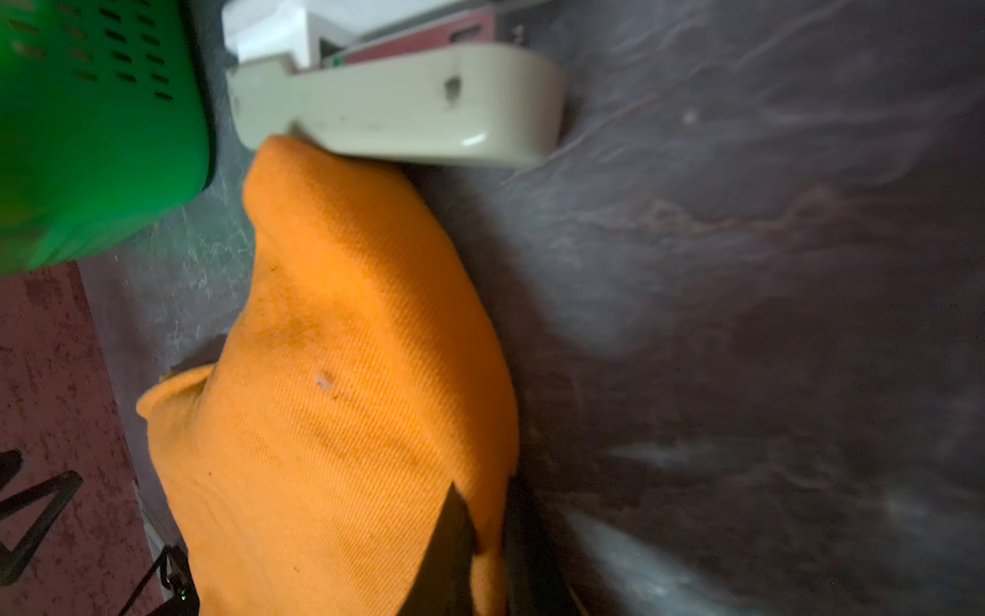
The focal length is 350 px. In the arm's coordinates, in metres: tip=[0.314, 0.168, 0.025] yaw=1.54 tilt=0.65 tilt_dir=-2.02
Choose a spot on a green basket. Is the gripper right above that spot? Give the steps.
Green basket: at (104, 129)
Spot straight below the gripper: (516, 470)
Error right in the image ≈ -0.172 m
Error up in the image ≈ 0.104 m
Image right, in the arm's axes = (cos(yaw), sin(yaw)) = (cos(1.54), sin(1.54)) = (0.031, 1.000)
Image up, in the arm's axes = (-sin(yaw), cos(yaw)) = (-1.000, 0.031)
Move = error right · image right + error up · image up = -0.172 · (0.031, 1.000) + 0.104 · (-1.000, 0.031) = (-0.109, -0.169) m
New position = tip + move = (0.314, 0.168) + (-0.109, -0.169) = (0.205, -0.001) m
Distance to move = √((-0.109)² + (-0.169)²) = 0.201 m
Lined up (within 0.02 m)? 0.201 ≥ 0.02, so no
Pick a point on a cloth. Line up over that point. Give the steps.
Cloth: at (316, 441)
Spot straight below the gripper: (516, 470)
Error right in the image ≈ -0.061 m
Error up in the image ≈ 0.002 m
Image right, in the arm's axes = (cos(yaw), sin(yaw)) = (cos(1.54), sin(1.54)) = (0.031, 1.000)
Image up, in the arm's axes = (-sin(yaw), cos(yaw)) = (-1.000, 0.031)
Move = error right · image right + error up · image up = -0.061 · (0.031, 1.000) + 0.002 · (-1.000, 0.031) = (-0.004, -0.061) m
New position = tip + move = (0.314, 0.168) + (-0.004, -0.061) = (0.310, 0.107) m
Distance to move = √((-0.004)² + (-0.061)²) = 0.061 m
Lined up already (within 0.02 m)? 0.061 ≥ 0.02, so no
